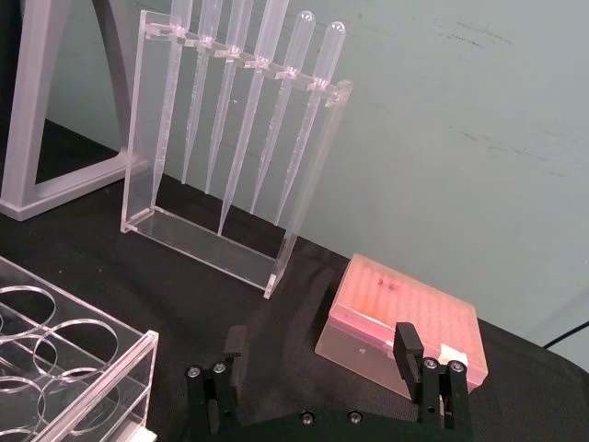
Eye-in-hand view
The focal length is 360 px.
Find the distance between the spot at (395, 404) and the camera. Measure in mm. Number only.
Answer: 281
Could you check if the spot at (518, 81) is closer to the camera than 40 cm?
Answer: No.
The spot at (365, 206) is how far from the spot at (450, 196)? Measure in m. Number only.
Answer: 0.162
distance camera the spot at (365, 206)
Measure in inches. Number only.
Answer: 29.1
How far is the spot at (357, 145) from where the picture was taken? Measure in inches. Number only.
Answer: 27.1
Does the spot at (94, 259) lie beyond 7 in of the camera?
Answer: Yes.
